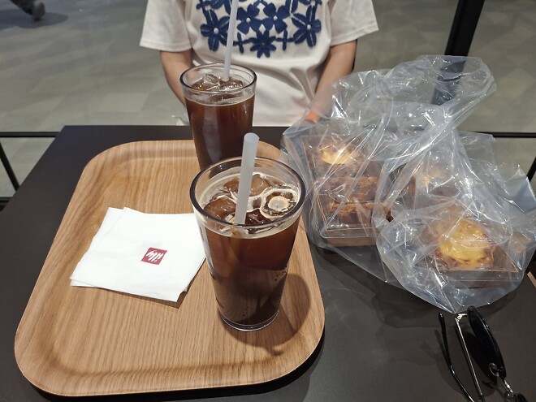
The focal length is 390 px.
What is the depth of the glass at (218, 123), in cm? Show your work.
Edge pixels: (205, 64), (205, 168)
Actual size ≈ 13.6 cm
Apparent size = 168 − 64 = 104 px
Distance = focal length × actual size / apparent size = 390 × 13.6 / 104 = 51.0 cm
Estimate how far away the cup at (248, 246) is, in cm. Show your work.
Edge pixels: (224, 159), (266, 326)
Actual size ≈ 15.8 cm
Apparent size = √((266 − 224)² + (326 − 159)²) = 172 px
Distance = focal length × actual size / apparent size = 390 × 15.8 / 172 = 35.8 cm
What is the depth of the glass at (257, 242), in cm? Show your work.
Edge pixels: (224, 159), (266, 325)
Actual size ≈ 15.8 cm
Apparent size = √((266 − 224)² + (325 − 159)²) = 171 px
Distance = focal length × actual size / apparent size = 390 × 15.8 / 171 = 36.0 cm
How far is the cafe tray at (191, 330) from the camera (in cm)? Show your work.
Edge pixels: (19, 320), (325, 318)
Actual size ≈ 37.6 cm
Apparent size = √((325 − 19)² + (320 − 318)²) = 306 px
Distance = focal length × actual size / apparent size = 390 × 37.6 / 306 = 47.9 cm
